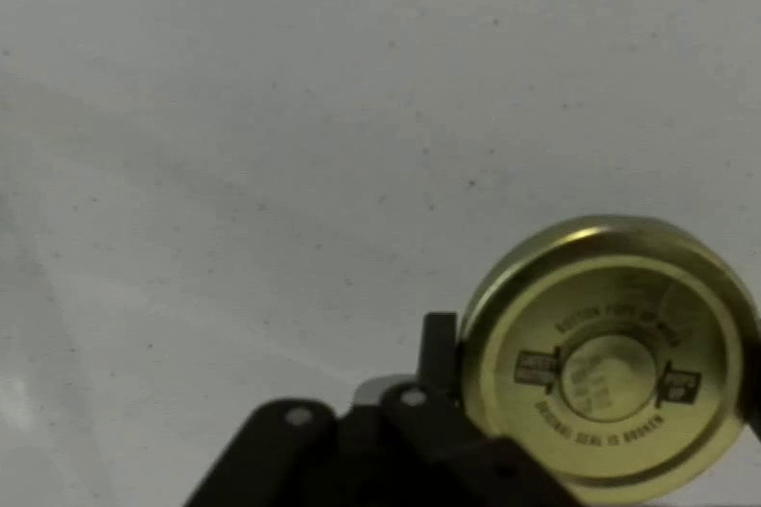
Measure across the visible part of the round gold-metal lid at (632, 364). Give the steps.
Physical size ≈ 6.4 cm
Endpoints: (495, 268), (735, 437)
Apparent size = √((735 − 495)² + (437 − 268)²) = 294 px
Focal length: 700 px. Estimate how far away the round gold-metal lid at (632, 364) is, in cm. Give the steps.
Distance = focal length × physical size ÷ apparent size = 700 × 6.4 ÷ 294 = 15.2 cm
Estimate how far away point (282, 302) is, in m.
0.20
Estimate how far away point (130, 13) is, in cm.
16.2
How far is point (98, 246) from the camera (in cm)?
18.5
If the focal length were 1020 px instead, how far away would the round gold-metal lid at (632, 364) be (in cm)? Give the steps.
Distance = focal length × physical size ÷ apparent size = 1020 × 6.4 ÷ 294 = 22.2 cm
